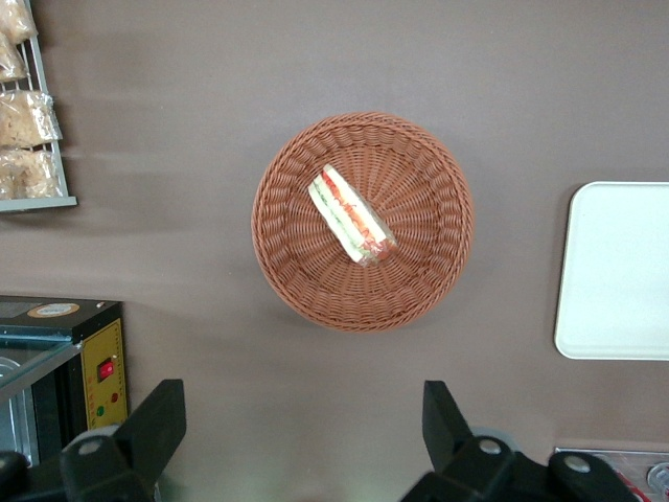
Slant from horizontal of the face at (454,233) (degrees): 62°
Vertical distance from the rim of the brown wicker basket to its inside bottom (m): 0.045 metres
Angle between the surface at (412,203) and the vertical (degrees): 89°
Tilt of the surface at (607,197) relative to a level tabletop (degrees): 1°
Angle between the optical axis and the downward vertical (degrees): 11°
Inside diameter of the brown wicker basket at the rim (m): 0.274 metres
